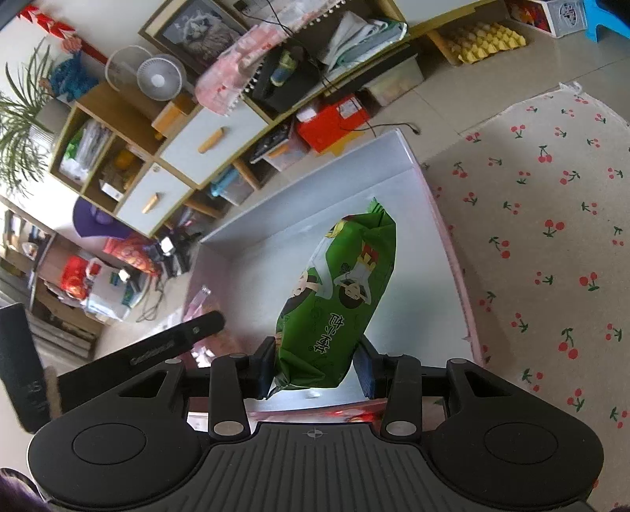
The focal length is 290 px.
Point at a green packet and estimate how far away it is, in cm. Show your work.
Location: (329, 310)
Endpoints: (292, 389), (378, 203)
Span in the image = sqrt((378 - 292)^2 + (389 - 203)^2) = 205 px
Physical span: about 8.6 cm
Distance from the camera = focal length * physical span / span in the image = 290 * 8.6 / 205 = 12.2 cm
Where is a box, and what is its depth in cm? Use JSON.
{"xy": [403, 77], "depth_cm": 78.6}
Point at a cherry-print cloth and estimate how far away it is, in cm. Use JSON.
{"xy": [532, 191], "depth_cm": 16.5}
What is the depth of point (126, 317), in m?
1.586
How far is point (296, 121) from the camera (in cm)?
91.3
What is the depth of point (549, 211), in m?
0.152
